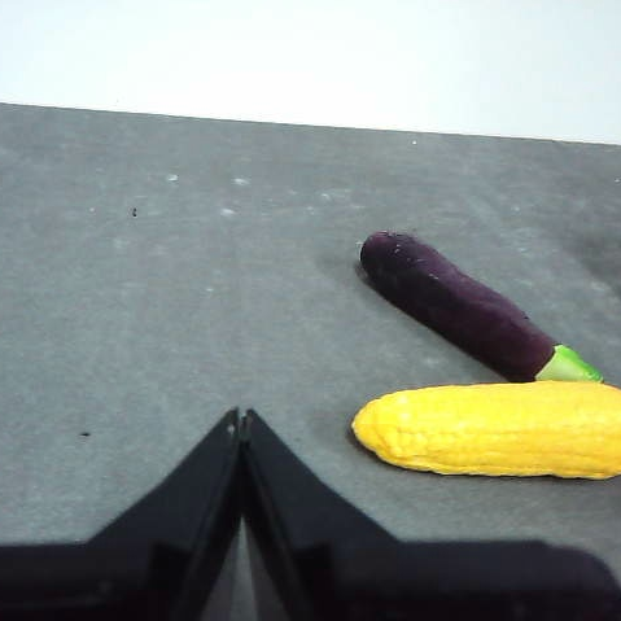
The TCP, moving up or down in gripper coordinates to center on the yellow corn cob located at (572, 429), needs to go 7 centimetres down.
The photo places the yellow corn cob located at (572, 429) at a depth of 25 centimetres.
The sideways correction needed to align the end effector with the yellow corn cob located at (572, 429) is 14 centimetres to the right.
